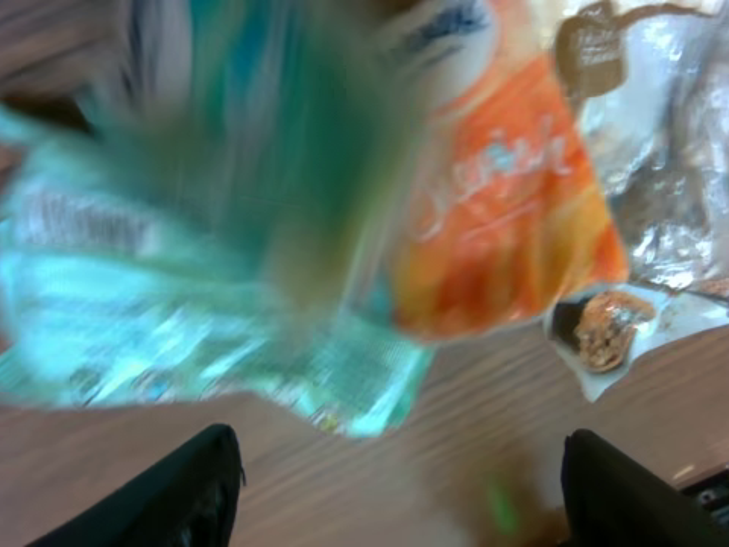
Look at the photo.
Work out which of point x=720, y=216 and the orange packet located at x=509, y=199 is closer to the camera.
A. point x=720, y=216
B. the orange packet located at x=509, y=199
B.

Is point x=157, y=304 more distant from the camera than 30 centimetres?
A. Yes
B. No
B.

